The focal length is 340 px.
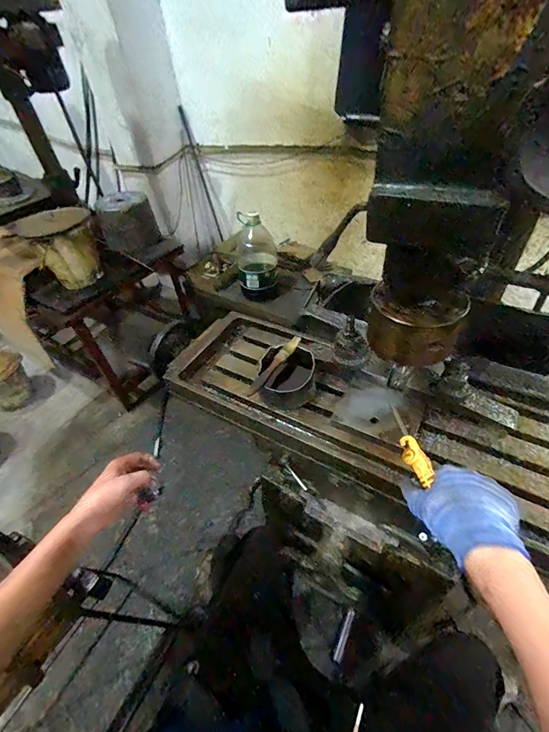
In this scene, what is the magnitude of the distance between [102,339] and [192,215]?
97.0cm

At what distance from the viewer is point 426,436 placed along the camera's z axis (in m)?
0.55

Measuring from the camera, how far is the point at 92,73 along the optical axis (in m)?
1.65

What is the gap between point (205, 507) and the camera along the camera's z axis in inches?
54.42

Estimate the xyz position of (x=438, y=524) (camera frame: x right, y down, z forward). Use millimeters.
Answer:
(172, 166, 360)

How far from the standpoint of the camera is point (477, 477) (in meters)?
0.38

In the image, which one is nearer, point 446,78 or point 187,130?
point 446,78

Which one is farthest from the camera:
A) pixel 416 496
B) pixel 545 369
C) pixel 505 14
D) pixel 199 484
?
pixel 199 484

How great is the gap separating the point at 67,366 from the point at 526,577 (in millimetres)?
2374

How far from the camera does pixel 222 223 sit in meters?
2.18

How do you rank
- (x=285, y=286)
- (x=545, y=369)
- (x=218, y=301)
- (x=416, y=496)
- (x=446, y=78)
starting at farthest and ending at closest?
(x=218, y=301), (x=285, y=286), (x=545, y=369), (x=416, y=496), (x=446, y=78)

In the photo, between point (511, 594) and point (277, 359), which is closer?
point (511, 594)

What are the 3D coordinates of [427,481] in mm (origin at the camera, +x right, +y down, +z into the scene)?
(186, 141, 416)

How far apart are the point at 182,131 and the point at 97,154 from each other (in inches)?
30.40

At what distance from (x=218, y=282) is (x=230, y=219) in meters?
0.63

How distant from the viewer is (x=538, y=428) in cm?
53.9

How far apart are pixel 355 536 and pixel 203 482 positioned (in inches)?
38.52

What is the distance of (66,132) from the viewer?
1748 mm

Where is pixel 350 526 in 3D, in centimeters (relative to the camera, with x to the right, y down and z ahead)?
(14.0, 29.6, 63.3)

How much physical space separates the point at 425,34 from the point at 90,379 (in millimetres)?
2074

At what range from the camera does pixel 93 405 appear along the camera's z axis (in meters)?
1.87

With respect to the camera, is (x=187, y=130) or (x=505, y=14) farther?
(x=187, y=130)

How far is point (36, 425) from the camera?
1776mm
